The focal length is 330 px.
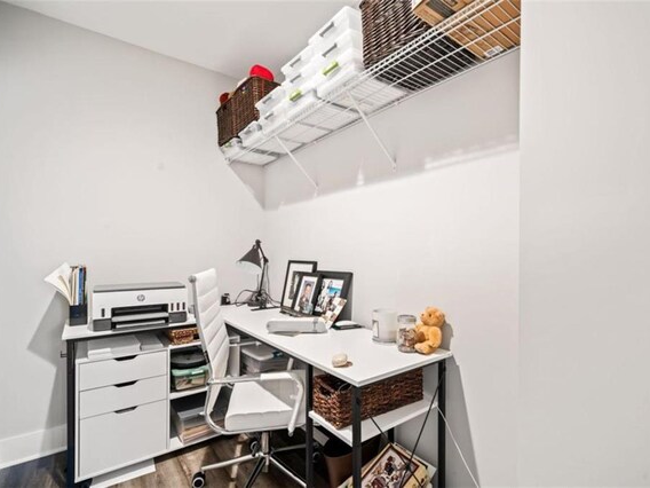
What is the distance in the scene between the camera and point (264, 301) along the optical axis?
256 centimetres

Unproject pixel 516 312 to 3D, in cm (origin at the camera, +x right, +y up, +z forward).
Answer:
(73, -26, 123)

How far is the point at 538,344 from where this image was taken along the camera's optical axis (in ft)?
2.16

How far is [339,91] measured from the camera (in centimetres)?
159

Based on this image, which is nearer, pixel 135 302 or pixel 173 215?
pixel 135 302

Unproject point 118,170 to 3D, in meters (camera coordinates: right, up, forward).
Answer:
(-1.44, 0.52, 2.35)

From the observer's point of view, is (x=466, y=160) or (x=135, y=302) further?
(x=135, y=302)

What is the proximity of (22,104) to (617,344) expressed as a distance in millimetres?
2953

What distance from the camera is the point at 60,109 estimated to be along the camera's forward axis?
2169 millimetres

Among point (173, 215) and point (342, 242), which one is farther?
point (173, 215)

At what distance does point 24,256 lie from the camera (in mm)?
2049

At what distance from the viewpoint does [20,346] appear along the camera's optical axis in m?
2.04

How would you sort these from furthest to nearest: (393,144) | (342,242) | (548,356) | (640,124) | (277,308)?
(277,308) > (342,242) > (393,144) > (548,356) > (640,124)

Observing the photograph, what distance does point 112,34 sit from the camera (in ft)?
7.55

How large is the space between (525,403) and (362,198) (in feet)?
4.65

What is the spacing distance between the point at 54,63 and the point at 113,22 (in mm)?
457

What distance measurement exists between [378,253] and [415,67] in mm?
916

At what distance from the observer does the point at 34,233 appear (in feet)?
6.82

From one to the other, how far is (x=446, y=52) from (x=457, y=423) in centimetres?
155

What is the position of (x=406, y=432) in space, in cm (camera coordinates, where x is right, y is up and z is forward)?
(42, -96, 168)

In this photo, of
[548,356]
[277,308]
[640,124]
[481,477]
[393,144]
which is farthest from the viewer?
[277,308]

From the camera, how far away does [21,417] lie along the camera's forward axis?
2.03 m

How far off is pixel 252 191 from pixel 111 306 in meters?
1.42
